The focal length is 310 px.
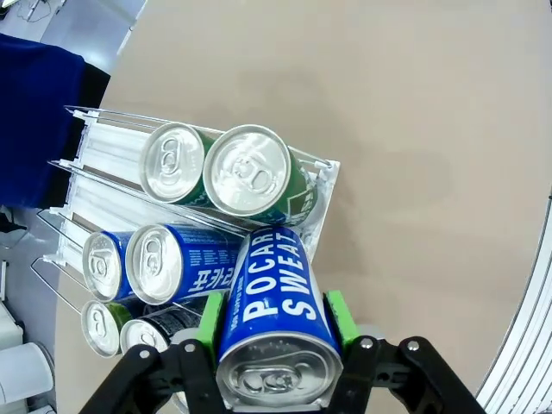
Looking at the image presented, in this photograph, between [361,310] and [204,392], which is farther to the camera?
[361,310]

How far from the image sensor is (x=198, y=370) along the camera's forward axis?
8.9cm

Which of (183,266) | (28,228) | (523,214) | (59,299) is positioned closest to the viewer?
(183,266)

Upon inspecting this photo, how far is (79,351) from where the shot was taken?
0.40m

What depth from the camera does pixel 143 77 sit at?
362mm

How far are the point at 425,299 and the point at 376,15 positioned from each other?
30.4 centimetres

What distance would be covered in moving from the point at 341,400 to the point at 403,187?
0.24m

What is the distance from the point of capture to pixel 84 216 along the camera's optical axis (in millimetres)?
385

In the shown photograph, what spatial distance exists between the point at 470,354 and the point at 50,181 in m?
0.73

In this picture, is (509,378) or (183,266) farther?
(509,378)

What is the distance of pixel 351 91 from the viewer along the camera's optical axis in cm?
29.0

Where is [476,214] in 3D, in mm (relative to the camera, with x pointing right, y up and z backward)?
(186, 6, -257)

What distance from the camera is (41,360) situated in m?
1.65

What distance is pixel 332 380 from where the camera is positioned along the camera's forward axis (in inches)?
4.15

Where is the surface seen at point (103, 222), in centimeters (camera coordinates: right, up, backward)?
(-24.0, -0.3, -37.3)

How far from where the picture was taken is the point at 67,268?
40.1cm

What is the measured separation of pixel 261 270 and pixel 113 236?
0.12 metres

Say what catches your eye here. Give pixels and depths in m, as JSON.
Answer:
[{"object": "pocari sweat can", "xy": [272, 289], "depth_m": 0.127}]
